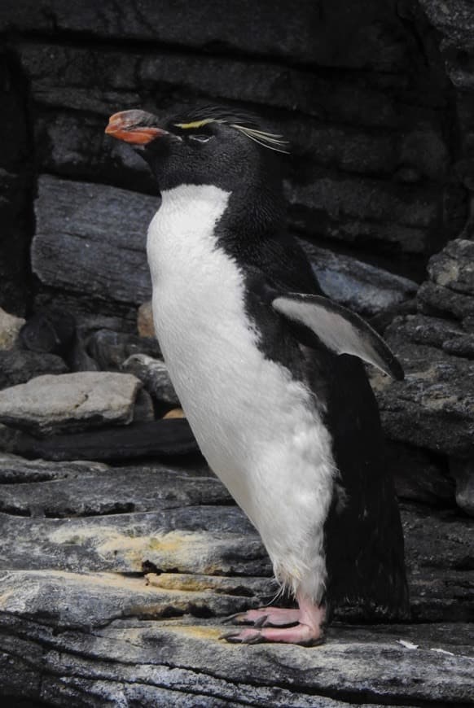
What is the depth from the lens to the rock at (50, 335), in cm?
1004.7
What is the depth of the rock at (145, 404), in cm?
898.4
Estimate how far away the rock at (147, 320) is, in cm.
1023.4
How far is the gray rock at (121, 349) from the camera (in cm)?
985.2
